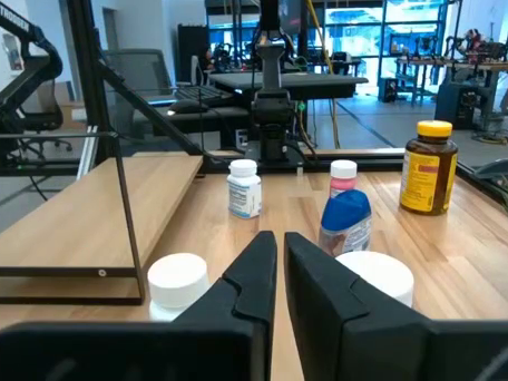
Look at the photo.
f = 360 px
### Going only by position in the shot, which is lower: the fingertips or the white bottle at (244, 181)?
The fingertips.

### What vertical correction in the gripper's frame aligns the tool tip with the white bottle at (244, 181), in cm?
Down 13.0 cm.

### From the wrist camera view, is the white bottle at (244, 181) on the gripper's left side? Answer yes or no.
Yes.

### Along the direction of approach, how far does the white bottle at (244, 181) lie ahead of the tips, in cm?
About 41.4 cm.

